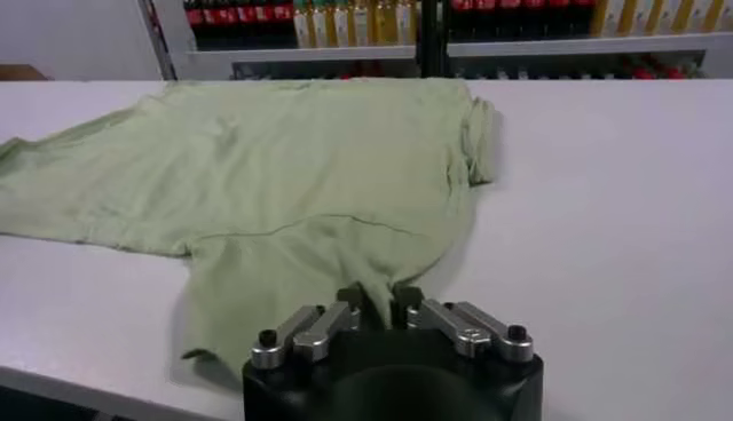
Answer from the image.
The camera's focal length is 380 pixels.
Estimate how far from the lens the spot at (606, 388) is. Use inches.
9.2
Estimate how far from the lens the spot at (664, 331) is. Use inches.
10.2
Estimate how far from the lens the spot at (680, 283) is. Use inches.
11.4
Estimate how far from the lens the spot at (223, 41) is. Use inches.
55.3
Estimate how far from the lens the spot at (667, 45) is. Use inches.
42.4
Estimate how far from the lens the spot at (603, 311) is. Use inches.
10.8
